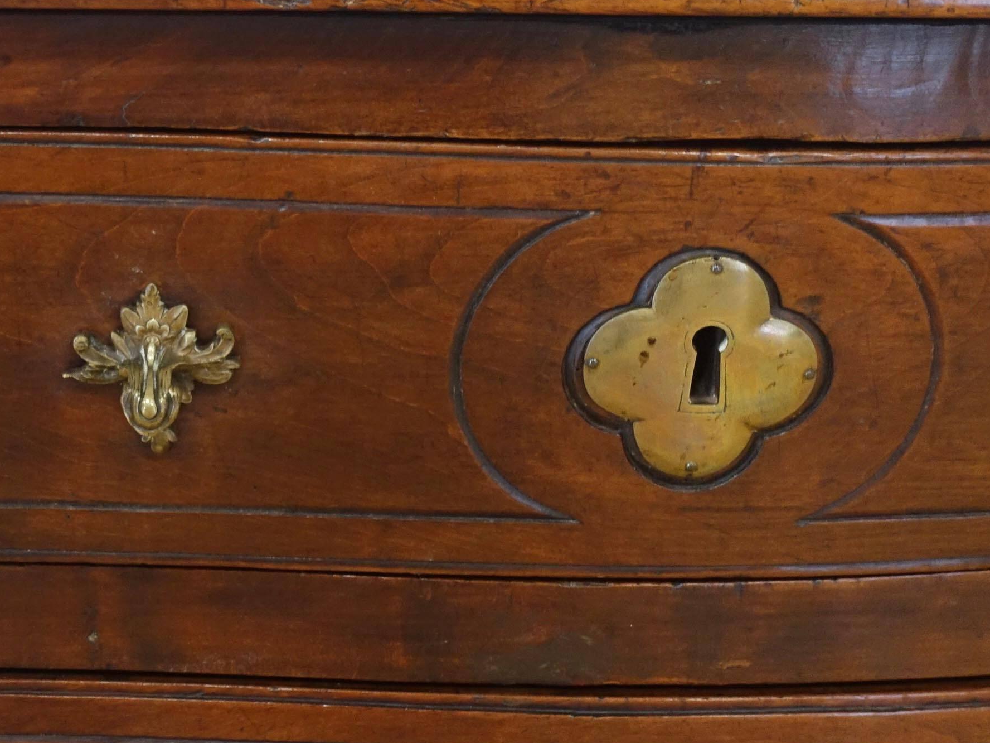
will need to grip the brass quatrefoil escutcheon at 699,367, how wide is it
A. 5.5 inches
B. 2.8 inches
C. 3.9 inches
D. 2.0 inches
C
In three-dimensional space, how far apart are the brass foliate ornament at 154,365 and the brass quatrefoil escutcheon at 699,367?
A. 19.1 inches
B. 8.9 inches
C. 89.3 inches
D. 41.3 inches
B
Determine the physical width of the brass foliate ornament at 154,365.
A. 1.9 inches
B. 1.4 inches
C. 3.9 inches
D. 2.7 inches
D
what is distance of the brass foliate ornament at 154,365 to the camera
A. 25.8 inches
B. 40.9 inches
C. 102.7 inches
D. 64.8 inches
B
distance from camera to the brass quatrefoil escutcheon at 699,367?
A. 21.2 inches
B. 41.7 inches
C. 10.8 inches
B
